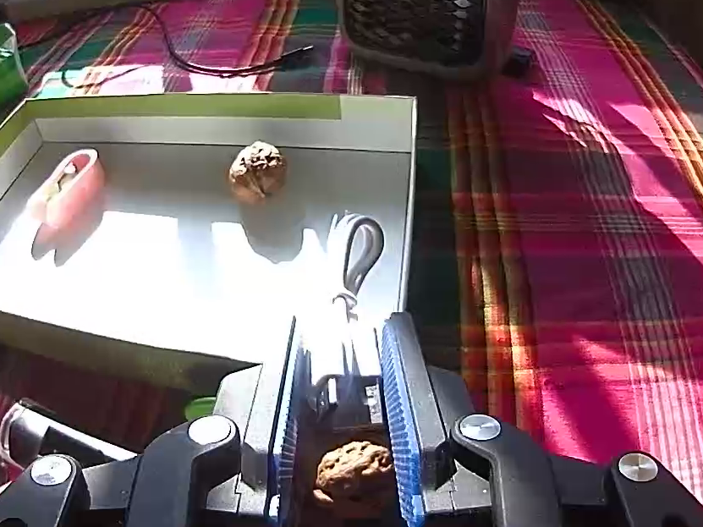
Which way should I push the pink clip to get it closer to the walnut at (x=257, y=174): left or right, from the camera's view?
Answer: right
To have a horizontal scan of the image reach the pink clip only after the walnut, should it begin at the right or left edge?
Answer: right
